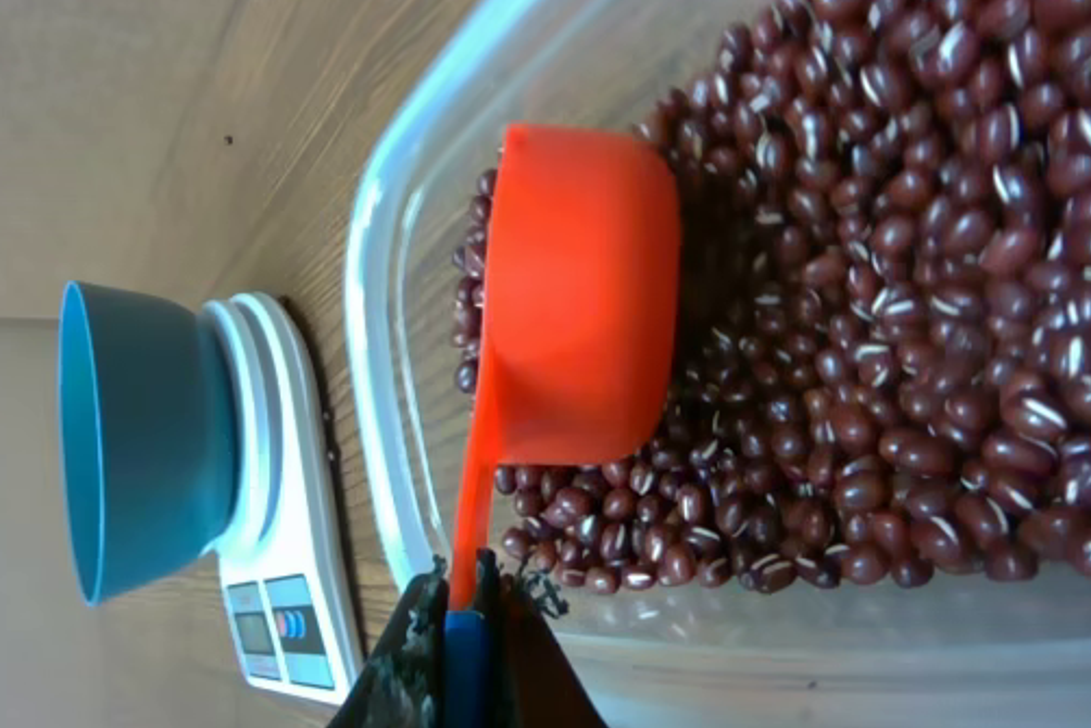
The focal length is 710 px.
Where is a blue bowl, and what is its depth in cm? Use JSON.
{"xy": [148, 424], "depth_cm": 31.2}
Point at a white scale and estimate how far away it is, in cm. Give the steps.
Pixel: (287, 605)
Edge pixels: (237, 297), (301, 696)
Span in pixels = sqrt((301 - 237)**2 + (696 - 297)**2) = 404 px
Real span ~ 21.1 cm
Distance = focal length * real span / span in pixels = 710 * 21.1 / 404 = 37.1 cm
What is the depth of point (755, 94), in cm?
11.9
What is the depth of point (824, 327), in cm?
12.3
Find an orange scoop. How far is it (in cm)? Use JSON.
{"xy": [583, 220], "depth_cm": 10.7}
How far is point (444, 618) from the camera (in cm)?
7.8
